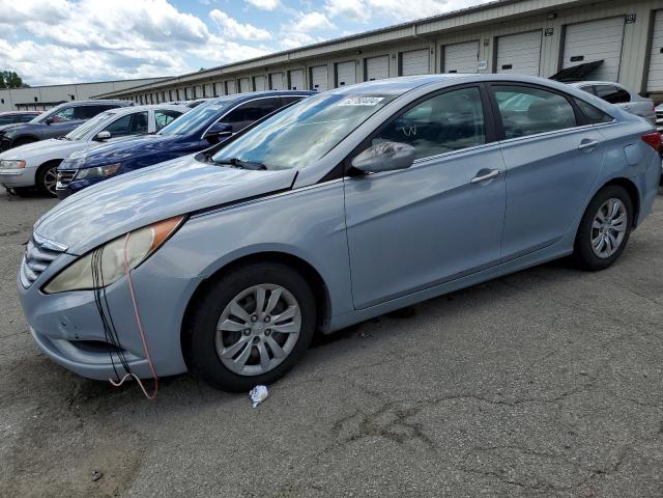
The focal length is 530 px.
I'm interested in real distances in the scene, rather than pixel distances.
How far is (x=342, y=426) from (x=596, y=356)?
1594 millimetres

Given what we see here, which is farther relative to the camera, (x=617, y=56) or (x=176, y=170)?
(x=617, y=56)

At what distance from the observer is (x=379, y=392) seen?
2.78 meters

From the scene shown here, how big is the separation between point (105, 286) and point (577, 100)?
144 inches

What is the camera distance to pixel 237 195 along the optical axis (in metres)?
2.75

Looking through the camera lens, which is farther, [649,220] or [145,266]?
[649,220]

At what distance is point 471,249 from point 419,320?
613 mm

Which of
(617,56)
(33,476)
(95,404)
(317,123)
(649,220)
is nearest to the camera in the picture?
(33,476)

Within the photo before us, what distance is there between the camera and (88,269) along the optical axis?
8.23 feet

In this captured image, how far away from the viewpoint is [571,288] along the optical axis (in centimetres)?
408

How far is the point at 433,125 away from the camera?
3383mm

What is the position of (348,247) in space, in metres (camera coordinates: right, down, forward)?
(0.10, -0.01, 2.96)

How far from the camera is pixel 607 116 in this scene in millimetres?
4273

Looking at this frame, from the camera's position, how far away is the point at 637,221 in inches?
180

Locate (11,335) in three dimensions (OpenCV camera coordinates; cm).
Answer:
(-223, 60, 370)

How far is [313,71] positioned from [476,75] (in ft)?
80.2

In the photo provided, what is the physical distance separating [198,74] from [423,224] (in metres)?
40.0

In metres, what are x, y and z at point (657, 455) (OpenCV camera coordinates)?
(1.36, 0.86, 2.21)

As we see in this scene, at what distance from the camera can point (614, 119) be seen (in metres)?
4.30

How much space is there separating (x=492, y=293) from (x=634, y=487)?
212cm

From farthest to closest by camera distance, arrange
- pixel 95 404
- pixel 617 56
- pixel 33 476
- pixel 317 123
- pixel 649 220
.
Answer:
pixel 617 56
pixel 649 220
pixel 317 123
pixel 95 404
pixel 33 476

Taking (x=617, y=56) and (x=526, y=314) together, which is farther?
(x=617, y=56)

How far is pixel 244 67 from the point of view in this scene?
31906mm
